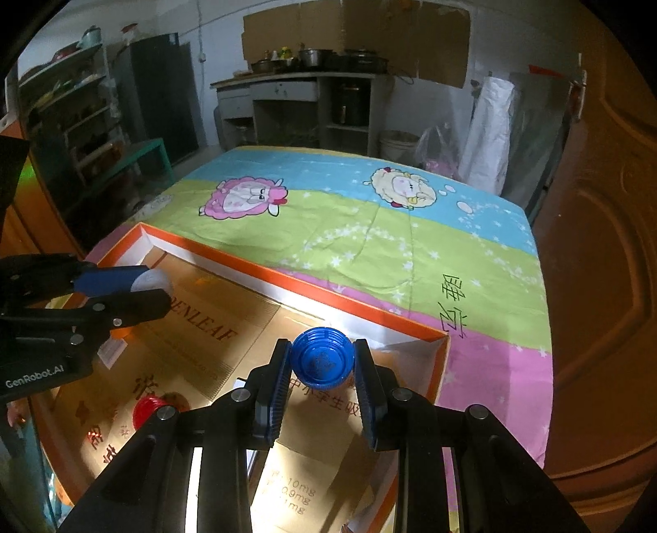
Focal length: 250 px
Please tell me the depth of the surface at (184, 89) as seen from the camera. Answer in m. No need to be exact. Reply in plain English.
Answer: Measured from the camera, the surface at (184, 89) is 1.74 metres away.
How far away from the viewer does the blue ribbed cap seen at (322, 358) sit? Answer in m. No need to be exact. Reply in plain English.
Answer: From where the picture was taken, the blue ribbed cap seen at (322, 358) is about 0.11 metres away.
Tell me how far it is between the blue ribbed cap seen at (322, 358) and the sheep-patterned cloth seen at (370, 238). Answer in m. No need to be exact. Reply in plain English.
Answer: The distance from the blue ribbed cap seen at (322, 358) to the sheep-patterned cloth seen at (370, 238) is 0.15 metres.
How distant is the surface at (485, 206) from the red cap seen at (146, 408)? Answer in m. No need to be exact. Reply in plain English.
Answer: The 3D distance between the red cap seen at (146, 408) and the surface at (485, 206) comes to 0.41 metres.
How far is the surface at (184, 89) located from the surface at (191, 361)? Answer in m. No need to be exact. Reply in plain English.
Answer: The surface at (191, 361) lies at a distance from the surface at (184, 89) of about 2.89 metres.
